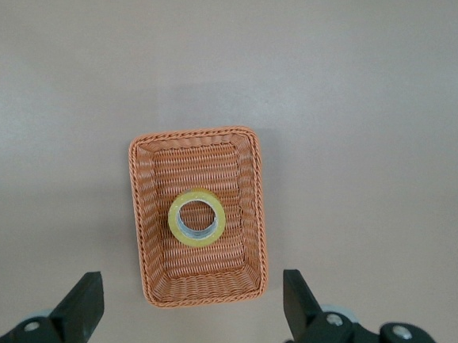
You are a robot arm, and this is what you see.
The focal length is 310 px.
Suppose the length of the basket at (217, 159) minus the length of the tape at (192, 238) came out above zero. Must something have gone wrong? no
Which would you need a smaller bag to carry, the tape at (192, 238) or the basket at (217, 159)? the tape
